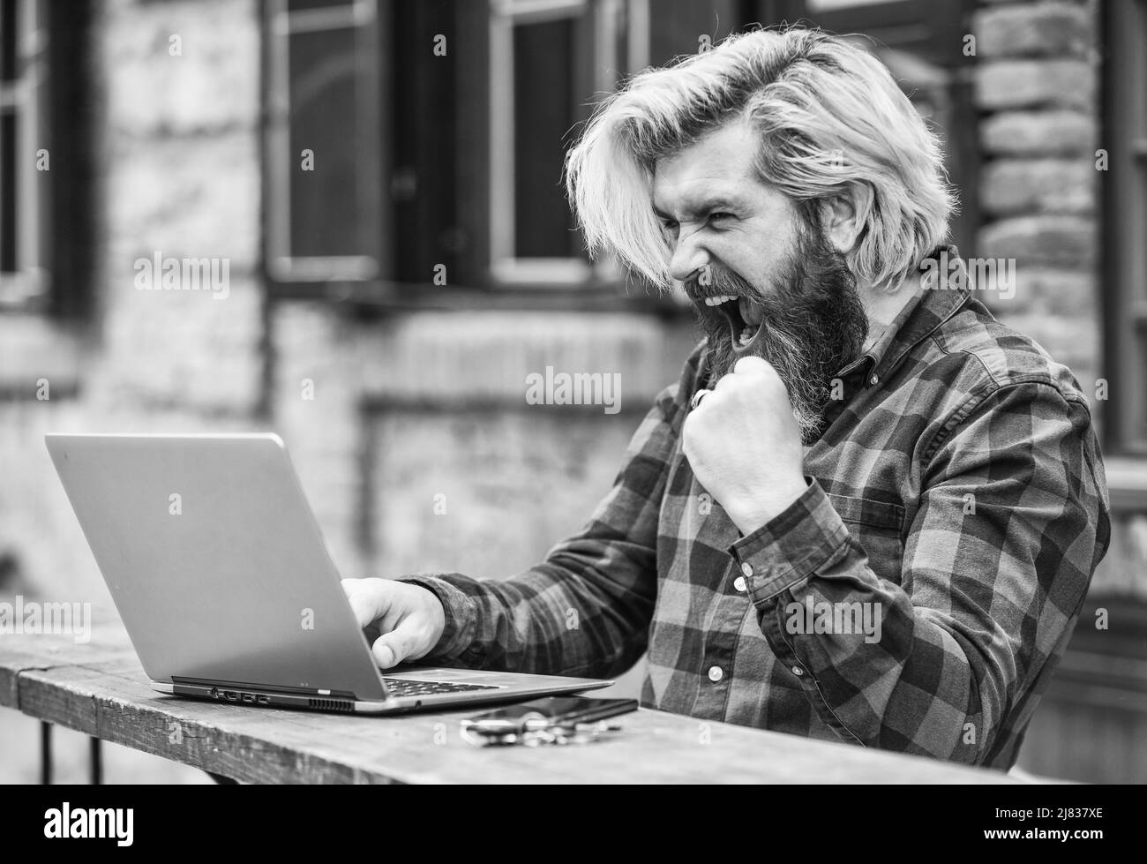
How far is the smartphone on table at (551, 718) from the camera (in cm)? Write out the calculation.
Edge pixels: (465, 721), (638, 707)
True span ≈ 13.6 cm
Span in pixels = √((638 − 465)² + (721 − 707)²) = 174 px
Focal length ≈ 3310 px
Depth = focal length × true span / span in pixels = 3310 × 13.6 / 174 = 258.7 cm
